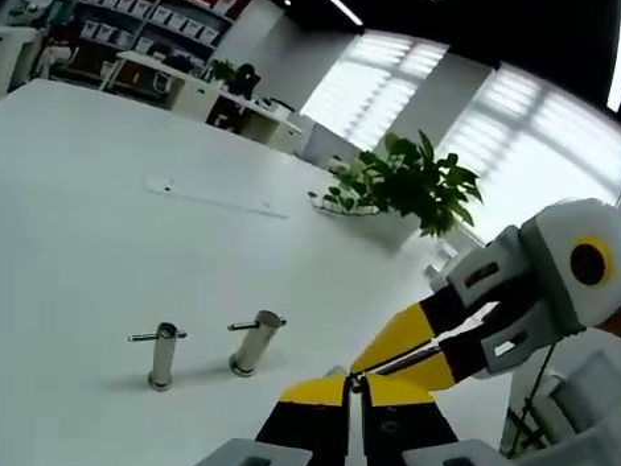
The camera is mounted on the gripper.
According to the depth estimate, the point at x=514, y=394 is 1.61 meters from the camera.
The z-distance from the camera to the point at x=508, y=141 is 2.07 meters.
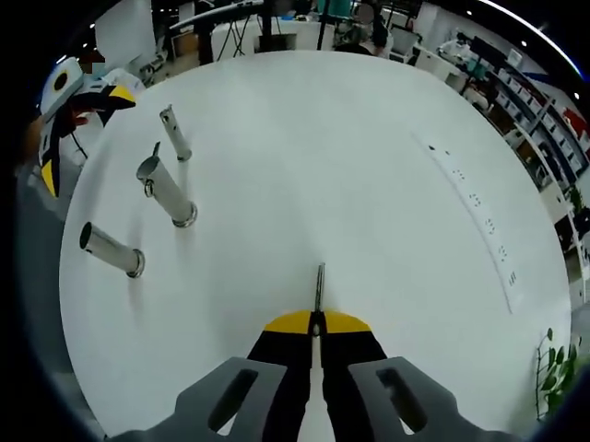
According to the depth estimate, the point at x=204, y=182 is 0.16 meters from the camera.
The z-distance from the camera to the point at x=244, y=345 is 0.11 meters.
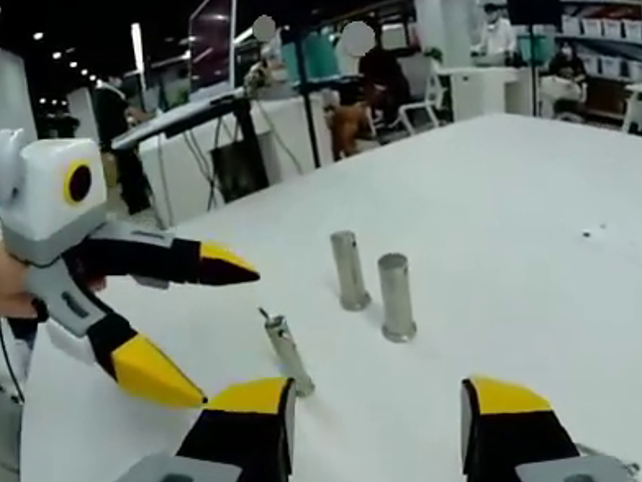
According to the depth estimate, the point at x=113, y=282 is 0.41 meters from the camera.
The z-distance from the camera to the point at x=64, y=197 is 0.16 meters.
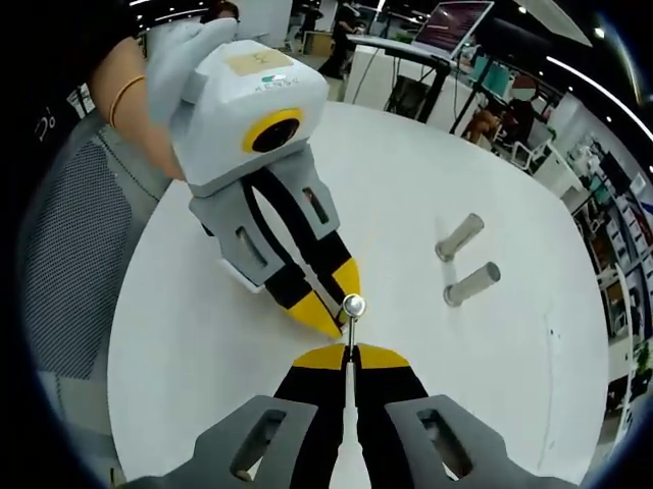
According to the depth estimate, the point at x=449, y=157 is 0.36 meters from the camera.
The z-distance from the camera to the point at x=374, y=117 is 0.38 meters.
